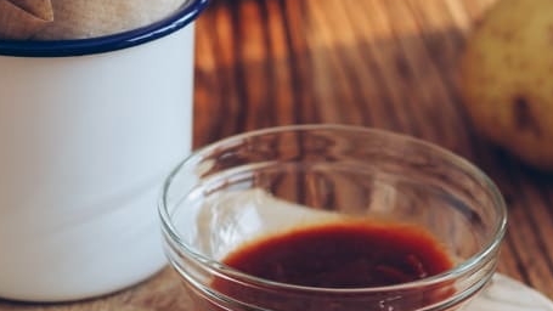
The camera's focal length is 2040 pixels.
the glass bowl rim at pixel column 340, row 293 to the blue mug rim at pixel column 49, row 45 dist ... 3.8 in
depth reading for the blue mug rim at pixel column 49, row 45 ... 20.7 in
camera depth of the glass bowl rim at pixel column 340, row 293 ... 20.1 in
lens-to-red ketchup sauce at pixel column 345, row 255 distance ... 21.8 in
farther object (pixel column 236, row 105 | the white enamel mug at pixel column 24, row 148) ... pixel column 236, row 105
